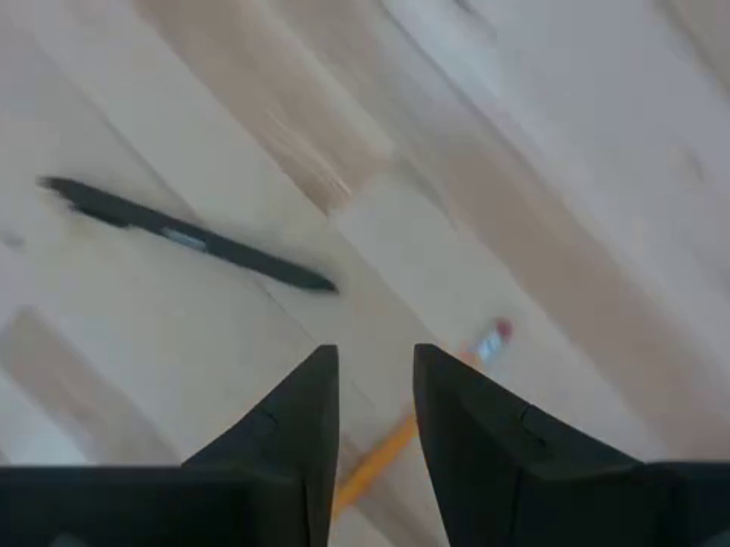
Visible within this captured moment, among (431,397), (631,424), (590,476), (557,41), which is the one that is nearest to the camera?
(590,476)

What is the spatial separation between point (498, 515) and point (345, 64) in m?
0.189

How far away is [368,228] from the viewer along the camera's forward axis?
0.220 m

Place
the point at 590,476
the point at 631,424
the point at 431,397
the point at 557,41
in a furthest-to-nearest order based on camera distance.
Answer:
the point at 631,424 → the point at 557,41 → the point at 431,397 → the point at 590,476

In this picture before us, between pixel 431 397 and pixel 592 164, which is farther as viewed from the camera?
pixel 592 164

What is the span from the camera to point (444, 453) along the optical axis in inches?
3.36

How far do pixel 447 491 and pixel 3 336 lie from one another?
247 mm

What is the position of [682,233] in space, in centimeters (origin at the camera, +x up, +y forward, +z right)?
(1.7, 21.5, 13.2)

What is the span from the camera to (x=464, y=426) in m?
0.076

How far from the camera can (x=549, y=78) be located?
0.208 meters

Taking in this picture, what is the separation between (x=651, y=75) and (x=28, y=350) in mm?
310

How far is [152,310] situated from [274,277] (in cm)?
6.4

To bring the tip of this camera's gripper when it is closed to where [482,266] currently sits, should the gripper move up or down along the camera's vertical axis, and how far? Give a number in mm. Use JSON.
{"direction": "up", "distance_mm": 22}

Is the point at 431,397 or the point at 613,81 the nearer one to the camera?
the point at 431,397

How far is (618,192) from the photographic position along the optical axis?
0.214m

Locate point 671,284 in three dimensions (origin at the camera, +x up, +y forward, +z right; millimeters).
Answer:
(-5, 218, 130)

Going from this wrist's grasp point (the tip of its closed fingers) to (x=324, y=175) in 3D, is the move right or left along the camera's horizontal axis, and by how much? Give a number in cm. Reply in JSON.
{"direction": "left", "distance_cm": 2.1}

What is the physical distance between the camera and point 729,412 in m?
0.226

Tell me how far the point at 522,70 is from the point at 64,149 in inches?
8.13

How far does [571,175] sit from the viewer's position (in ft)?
0.700

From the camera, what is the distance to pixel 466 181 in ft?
0.706

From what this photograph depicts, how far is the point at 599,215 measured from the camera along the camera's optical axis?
21.5cm

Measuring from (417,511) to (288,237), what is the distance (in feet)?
0.478

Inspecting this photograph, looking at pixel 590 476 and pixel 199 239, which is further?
pixel 199 239

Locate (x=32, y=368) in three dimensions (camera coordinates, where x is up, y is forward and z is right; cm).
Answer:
(-4.8, 23.6, -16.9)

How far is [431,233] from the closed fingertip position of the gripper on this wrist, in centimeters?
11.8

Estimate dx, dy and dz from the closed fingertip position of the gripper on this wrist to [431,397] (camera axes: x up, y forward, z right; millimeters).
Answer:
(-4, -18, 9)
